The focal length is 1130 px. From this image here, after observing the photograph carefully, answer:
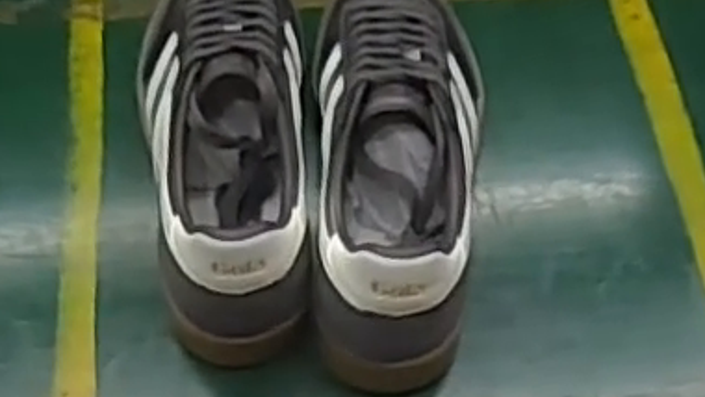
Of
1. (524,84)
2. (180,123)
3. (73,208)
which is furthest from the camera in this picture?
(524,84)

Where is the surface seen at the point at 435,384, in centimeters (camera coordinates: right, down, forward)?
(4.2, 9.4, 57.2)

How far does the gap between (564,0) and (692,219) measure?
174 mm

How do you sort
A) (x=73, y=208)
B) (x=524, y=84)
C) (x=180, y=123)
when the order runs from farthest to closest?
1. (x=524, y=84)
2. (x=73, y=208)
3. (x=180, y=123)

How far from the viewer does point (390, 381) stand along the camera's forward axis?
22.06 inches

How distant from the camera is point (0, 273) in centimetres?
61.2

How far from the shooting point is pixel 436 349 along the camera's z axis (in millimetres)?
554

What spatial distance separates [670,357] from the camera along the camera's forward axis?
0.599m

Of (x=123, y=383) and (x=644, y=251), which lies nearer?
(x=123, y=383)

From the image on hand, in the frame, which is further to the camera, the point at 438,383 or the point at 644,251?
the point at 644,251

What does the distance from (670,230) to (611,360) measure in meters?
0.097

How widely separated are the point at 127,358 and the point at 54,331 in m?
0.044

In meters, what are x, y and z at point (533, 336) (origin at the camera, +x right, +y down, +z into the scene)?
(0.095, 0.073, 0.600)

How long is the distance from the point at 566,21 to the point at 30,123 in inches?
13.48

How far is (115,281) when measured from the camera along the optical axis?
0.608m

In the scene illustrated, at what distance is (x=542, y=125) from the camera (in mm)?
694

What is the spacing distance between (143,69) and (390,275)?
0.231 metres

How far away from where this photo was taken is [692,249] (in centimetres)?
64.4

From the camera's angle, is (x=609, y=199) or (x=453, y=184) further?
(x=609, y=199)

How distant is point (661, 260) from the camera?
0.637 m

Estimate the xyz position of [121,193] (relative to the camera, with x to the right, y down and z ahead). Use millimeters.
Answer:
(-133, -3, 643)

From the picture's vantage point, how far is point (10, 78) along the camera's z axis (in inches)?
27.10

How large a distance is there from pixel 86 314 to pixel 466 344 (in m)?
0.202
